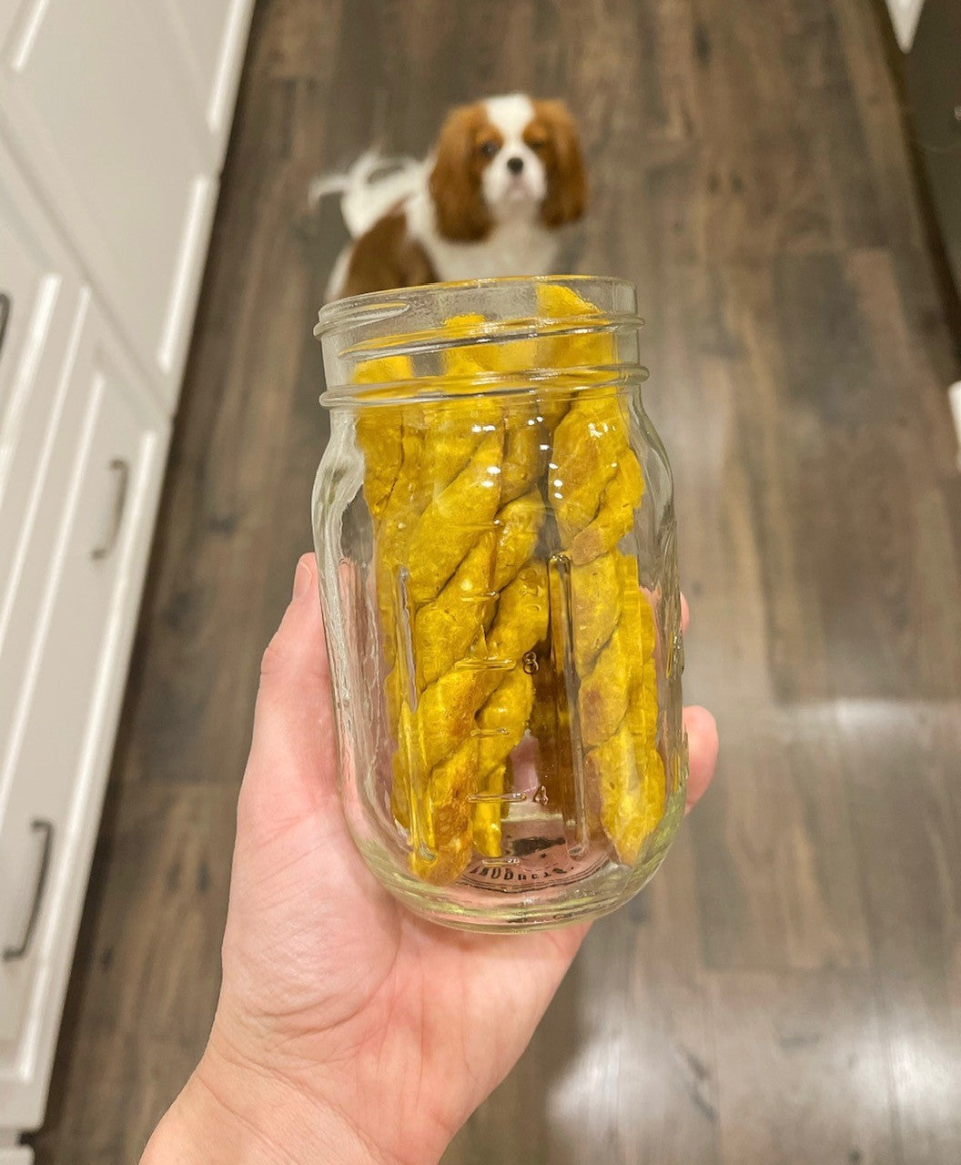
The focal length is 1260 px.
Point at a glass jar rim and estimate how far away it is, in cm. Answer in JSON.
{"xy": [474, 327], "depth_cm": 24.7}
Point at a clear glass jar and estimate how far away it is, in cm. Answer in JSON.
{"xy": [500, 599], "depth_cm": 25.5}
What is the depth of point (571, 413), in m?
0.252
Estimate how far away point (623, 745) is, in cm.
26.0
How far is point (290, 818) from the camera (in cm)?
30.9
